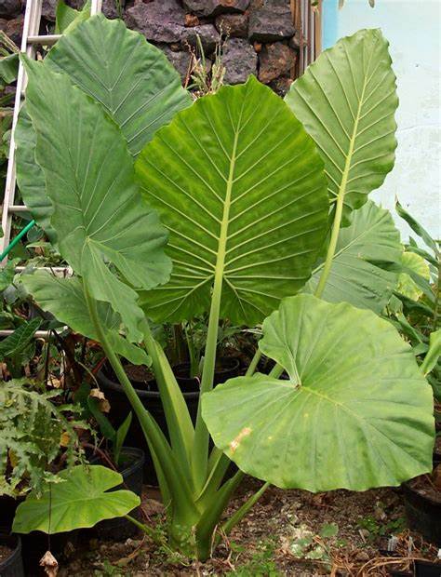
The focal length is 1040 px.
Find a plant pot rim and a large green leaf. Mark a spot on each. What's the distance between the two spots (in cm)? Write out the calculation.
Plant pot rim: pixel (137, 390), depth ~ 347.7 cm
Large green leaf: pixel (93, 195), depth ~ 264.4 cm
Difference in the image plane ~ 57.7 cm
Depth difference = 347.7 - 264.4 = 83.3 cm
Distance = sqrt(difference in the image plane**2 + depth difference**2) = sqrt(57.7**2 + 83.3**2) = 101.3 cm
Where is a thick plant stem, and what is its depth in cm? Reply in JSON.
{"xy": [211, 335], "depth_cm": 297.3}
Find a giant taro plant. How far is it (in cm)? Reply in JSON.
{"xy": [233, 261], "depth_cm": 298.9}
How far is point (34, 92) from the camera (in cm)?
250.9
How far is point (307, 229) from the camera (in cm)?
293.8
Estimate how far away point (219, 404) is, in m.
2.549
